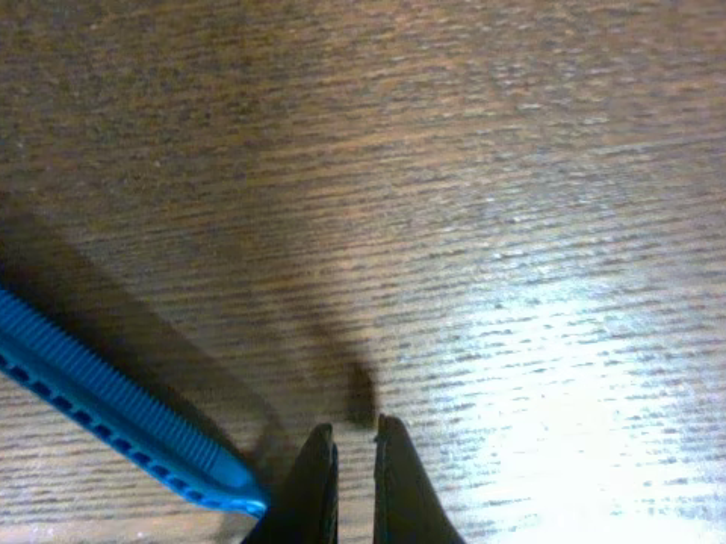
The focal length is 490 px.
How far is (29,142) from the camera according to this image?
81 millimetres

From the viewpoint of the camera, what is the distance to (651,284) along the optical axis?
9.8cm

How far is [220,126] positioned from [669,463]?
11.9 cm

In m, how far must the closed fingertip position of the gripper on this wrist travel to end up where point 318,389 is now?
0.01

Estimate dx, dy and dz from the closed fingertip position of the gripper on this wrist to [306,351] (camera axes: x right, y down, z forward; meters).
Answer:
(-0.006, -0.019, 0.003)

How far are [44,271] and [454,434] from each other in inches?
3.47

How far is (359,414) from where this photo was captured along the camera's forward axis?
10.3 centimetres

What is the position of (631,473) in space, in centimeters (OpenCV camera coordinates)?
(6.0, 4.6, 11.3)

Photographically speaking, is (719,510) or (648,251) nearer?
(648,251)

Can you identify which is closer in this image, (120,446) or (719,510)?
(120,446)

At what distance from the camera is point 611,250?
95mm

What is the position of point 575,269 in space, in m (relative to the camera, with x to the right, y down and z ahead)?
(0.040, 0.000, 0.096)

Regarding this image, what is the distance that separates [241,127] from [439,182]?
0.117 ft

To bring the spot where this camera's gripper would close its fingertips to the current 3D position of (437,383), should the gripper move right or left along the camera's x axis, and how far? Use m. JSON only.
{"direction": "right", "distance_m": 0.020}

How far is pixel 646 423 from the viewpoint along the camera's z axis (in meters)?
0.11

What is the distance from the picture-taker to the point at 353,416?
4.06 inches

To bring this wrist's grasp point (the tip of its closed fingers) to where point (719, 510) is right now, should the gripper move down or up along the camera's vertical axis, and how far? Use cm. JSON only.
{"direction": "down", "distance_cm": 2.1}

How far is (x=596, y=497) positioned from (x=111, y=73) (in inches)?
5.22

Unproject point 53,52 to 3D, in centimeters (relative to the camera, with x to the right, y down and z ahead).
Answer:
(-5.0, -3.6, 7.6)

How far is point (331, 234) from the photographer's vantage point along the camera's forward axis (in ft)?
0.29

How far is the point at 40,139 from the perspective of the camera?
0.264ft

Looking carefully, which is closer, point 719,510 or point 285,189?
point 285,189

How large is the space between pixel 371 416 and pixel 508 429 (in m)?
0.03

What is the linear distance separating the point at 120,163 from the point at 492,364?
80 mm

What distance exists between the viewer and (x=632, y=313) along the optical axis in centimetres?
9.9
